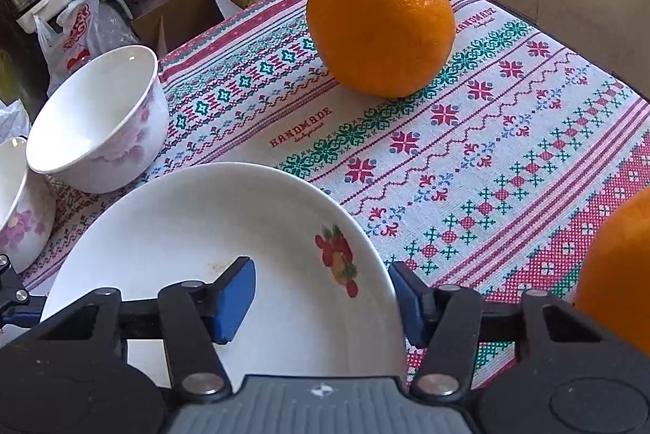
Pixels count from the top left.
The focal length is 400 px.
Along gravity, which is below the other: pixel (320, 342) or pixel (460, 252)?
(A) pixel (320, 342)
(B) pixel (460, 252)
(B) pixel (460, 252)
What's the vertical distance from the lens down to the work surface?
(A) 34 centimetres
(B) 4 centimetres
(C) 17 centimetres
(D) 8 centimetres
(C) 17 centimetres
